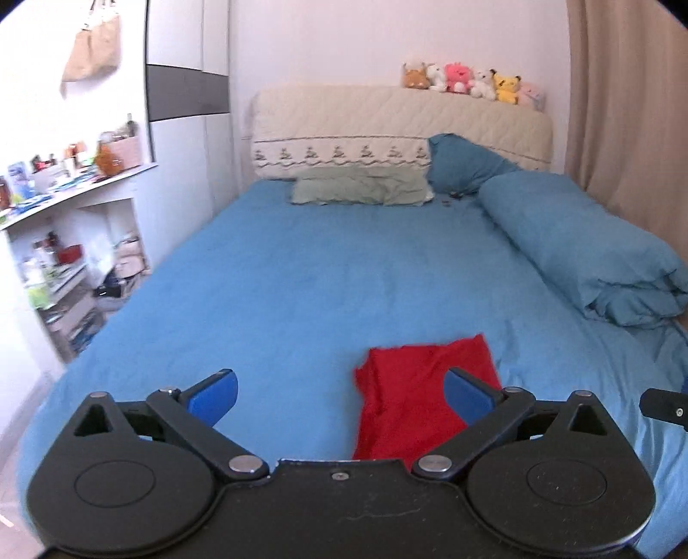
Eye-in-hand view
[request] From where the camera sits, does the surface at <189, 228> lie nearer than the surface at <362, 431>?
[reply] No
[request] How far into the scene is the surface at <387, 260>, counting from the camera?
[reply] 0.939 m
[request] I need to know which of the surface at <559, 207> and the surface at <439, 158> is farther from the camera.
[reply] The surface at <439, 158>
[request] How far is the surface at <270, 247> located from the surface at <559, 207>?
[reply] 0.989 m
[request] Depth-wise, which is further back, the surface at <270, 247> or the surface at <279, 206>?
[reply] The surface at <279, 206>
